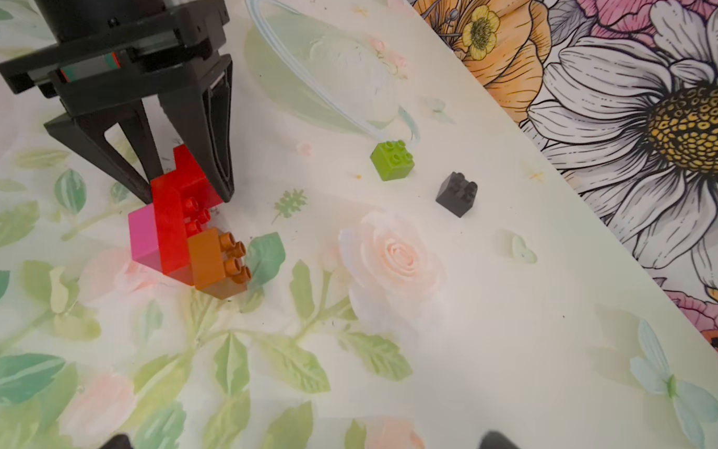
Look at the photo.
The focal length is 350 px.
How far is point (376,210) from me, looking through this camera in inches? Round it. Return JSON.
Answer:
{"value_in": 14}
How far is point (8,408) from me, looking through this camera in inches? Round it. Return JSON.
Answer:
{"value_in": 6}
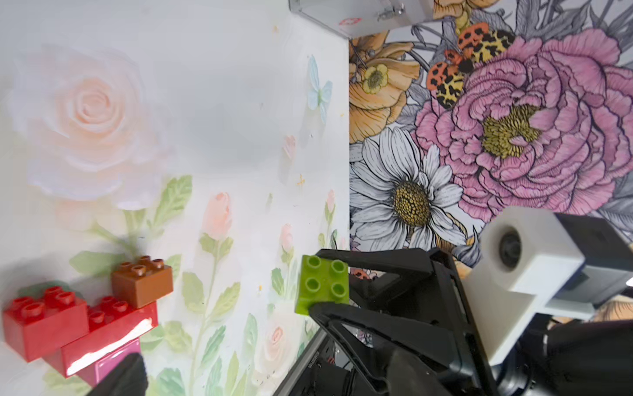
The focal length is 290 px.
How far is point (54,43) from me, looking through this camera in inches? Round it. Return JSON.
Answer:
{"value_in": 6}
How far is point (70,30) from me, looking through this camera in inches? Round it. Return JSON.
Answer:
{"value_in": 7}
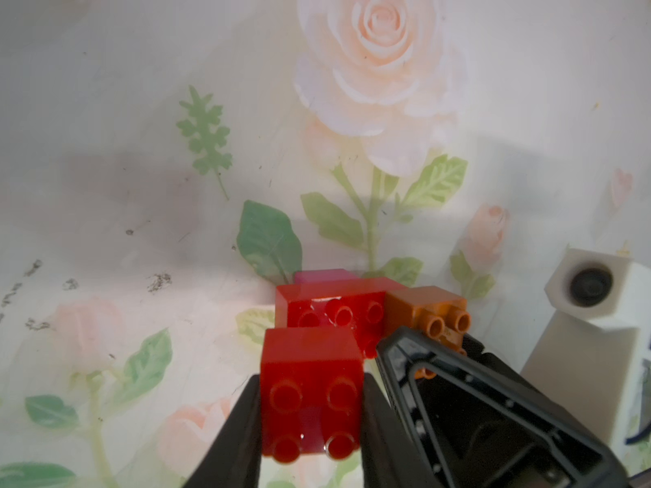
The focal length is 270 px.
How far is point (499,101) from me, looking through this camera in inches? Round it. Return JSON.
Answer:
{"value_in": 8}
How far is point (293,421) from me, looking through this camera in inches? Round it. Return JSON.
Answer:
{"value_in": 3}
